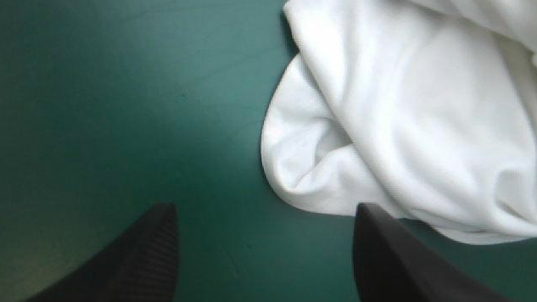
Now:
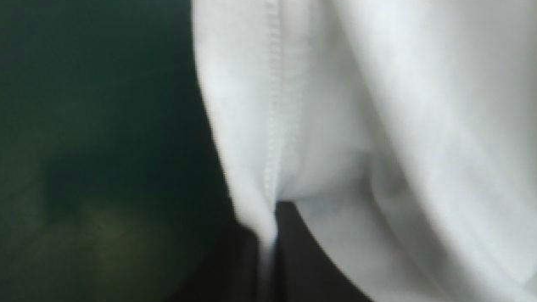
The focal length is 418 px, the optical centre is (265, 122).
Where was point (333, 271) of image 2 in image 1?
on the gripper
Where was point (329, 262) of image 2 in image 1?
on the gripper
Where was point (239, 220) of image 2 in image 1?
on the gripper
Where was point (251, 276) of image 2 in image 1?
on the gripper
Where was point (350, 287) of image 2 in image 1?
on the gripper
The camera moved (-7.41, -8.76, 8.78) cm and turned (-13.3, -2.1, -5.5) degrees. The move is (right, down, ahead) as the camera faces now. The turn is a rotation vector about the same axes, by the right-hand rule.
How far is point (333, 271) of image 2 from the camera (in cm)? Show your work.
In image 1: it moves with the camera, so can't triangulate
Depth ≈ 8.2 cm
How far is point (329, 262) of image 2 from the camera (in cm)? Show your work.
In image 1: it moves with the camera, so can't triangulate
Depth ≈ 8.5 cm
